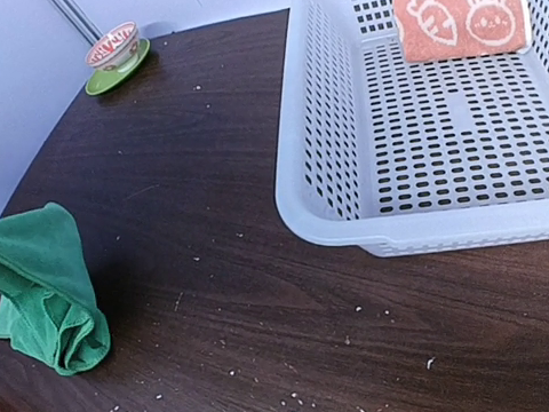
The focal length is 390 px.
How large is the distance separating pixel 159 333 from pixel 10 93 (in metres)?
0.624

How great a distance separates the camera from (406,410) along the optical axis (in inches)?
8.75

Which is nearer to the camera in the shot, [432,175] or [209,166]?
[432,175]

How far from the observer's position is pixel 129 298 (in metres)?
0.363

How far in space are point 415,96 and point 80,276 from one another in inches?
14.19

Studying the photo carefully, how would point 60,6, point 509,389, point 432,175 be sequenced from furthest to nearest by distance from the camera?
point 60,6, point 432,175, point 509,389

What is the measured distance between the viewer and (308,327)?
0.923ft

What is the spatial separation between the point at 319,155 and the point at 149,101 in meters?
0.384

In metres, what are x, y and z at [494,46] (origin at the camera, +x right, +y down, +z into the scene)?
(0.224, -0.163, 0.328)

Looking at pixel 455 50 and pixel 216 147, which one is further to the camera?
pixel 216 147

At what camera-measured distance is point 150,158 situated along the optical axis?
0.473 meters

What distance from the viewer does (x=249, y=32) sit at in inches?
21.86

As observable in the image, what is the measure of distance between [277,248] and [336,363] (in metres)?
0.112

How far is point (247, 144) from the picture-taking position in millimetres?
415

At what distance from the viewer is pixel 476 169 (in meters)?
0.290

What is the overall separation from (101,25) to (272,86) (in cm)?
55.0

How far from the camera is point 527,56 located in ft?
1.064

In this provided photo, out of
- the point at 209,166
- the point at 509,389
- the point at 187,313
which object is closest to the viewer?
the point at 509,389

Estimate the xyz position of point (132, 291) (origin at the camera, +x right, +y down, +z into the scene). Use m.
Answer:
(-0.143, 0.085, 0.366)

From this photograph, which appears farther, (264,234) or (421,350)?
(264,234)

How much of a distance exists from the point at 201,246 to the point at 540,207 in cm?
28.8

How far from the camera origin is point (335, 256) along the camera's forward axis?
305mm

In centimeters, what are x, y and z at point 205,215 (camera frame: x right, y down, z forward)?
(-6.9, 1.0, 38.2)
